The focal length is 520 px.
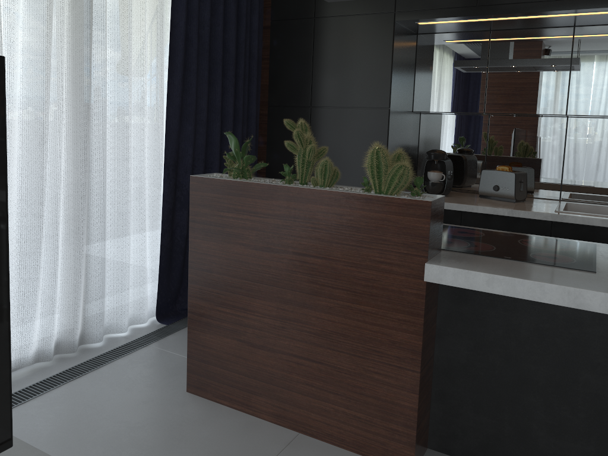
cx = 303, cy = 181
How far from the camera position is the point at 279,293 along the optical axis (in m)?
2.04

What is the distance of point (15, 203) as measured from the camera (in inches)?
92.1

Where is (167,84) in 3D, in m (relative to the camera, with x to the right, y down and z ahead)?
(-0.80, -0.57, 3.05)

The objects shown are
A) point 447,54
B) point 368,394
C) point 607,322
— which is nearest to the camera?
point 607,322

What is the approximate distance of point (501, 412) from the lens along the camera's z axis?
6.04ft

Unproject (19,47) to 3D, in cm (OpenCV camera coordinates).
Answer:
(-125, -59, 232)

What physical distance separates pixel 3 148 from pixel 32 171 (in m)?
1.63

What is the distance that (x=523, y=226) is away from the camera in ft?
9.90

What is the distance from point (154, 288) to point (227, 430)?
128 centimetres

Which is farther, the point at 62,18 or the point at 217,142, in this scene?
the point at 217,142

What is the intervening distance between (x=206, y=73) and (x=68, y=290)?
58.0 inches

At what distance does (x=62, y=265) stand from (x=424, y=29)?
264 cm

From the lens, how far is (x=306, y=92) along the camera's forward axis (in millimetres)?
3638

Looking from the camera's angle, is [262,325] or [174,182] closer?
[262,325]

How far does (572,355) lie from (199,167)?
229cm

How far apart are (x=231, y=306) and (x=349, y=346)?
0.53 metres

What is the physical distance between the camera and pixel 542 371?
1.76m

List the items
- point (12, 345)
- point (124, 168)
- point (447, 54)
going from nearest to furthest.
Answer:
point (12, 345) → point (124, 168) → point (447, 54)

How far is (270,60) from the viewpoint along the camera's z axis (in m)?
3.76

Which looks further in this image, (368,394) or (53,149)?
(53,149)

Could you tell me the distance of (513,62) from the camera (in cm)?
342

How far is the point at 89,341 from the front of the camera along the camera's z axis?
2736mm

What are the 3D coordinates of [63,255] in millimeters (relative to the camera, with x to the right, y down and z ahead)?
(-1188, 367, 2588)
